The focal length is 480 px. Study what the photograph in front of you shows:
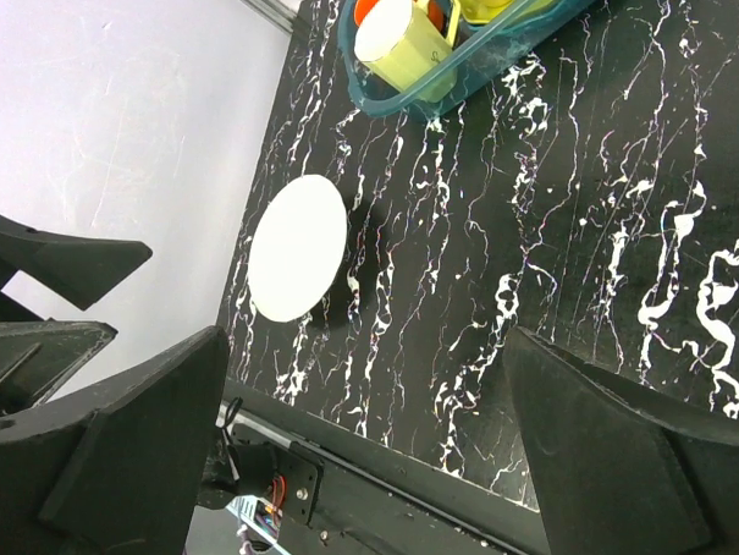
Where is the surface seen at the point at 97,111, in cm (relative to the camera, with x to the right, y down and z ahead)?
(-42.0, -25.5, 73.0)

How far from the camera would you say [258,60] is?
0.914 metres

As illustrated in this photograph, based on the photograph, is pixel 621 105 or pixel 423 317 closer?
pixel 621 105

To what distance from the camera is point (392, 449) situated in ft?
1.694

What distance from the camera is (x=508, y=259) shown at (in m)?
0.474

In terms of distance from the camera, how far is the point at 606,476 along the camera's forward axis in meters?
0.086

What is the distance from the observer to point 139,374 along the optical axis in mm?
104

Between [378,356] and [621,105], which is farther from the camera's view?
[378,356]

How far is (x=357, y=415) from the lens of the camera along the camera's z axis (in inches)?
22.08

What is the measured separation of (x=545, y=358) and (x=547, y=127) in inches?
16.70

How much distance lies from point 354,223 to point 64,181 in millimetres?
447

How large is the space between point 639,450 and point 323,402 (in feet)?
1.817

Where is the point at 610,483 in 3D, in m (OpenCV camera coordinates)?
(0.043, 0.037, 0.085)

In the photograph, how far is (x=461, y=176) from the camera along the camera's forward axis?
540 mm

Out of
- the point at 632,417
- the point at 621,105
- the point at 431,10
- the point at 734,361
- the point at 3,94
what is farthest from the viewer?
the point at 3,94

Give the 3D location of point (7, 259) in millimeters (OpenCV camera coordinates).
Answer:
(-245, -12, 321)

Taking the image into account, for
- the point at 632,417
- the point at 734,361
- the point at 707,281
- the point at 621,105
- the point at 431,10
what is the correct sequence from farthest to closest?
the point at 431,10
the point at 621,105
the point at 707,281
the point at 734,361
the point at 632,417

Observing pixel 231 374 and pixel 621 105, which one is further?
pixel 231 374

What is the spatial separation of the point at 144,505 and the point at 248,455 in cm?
53.4

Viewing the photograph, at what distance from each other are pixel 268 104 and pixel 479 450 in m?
0.742

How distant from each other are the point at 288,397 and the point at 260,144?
482mm

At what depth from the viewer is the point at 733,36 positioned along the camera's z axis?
0.384 m

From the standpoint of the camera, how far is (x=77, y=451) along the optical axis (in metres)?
0.073
